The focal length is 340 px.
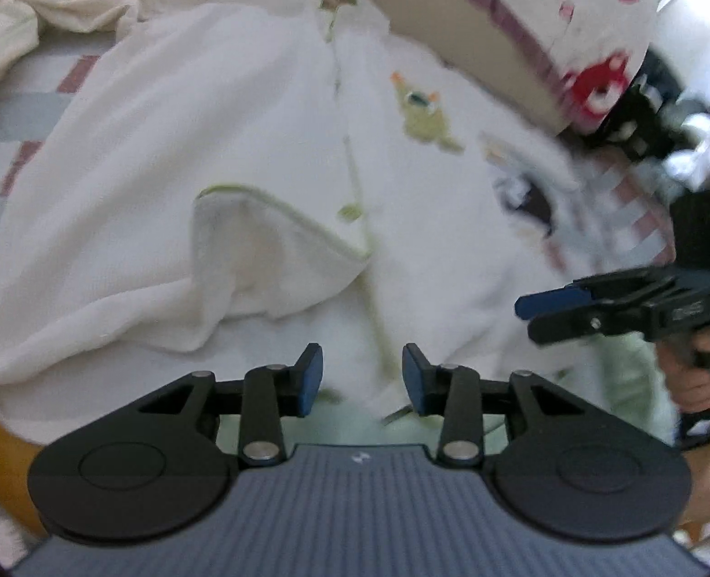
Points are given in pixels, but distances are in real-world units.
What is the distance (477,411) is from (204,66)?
35.1 centimetres

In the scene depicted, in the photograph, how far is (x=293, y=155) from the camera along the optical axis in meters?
0.264

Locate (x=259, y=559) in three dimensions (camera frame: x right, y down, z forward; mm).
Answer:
(-14, 40, 37)

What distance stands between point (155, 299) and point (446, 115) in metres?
0.454

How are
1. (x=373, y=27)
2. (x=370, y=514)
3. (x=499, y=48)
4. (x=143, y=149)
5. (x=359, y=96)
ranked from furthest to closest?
(x=499, y=48) > (x=373, y=27) > (x=359, y=96) > (x=143, y=149) > (x=370, y=514)

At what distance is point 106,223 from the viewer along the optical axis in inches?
6.67

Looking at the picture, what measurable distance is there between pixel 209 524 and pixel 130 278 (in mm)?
169

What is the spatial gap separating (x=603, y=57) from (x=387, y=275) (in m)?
0.869

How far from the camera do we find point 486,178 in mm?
431

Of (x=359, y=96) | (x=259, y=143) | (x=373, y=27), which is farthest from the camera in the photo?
(x=373, y=27)

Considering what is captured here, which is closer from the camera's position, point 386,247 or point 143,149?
point 143,149

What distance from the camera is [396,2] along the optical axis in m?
0.460

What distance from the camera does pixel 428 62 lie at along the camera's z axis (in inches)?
20.37

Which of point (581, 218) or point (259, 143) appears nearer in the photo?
point (259, 143)

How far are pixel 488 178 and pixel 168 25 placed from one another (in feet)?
1.509

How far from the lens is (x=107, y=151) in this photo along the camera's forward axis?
18.5cm

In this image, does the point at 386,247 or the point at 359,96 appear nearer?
the point at 386,247

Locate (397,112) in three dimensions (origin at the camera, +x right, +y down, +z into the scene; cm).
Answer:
(5.1, -21.2, 37.3)

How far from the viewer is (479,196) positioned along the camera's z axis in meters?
0.397

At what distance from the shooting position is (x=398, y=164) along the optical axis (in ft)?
1.079

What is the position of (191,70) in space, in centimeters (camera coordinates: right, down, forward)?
(-15.5, -20.3, 24.8)

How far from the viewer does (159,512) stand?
4.2cm

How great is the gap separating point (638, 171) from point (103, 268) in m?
1.212
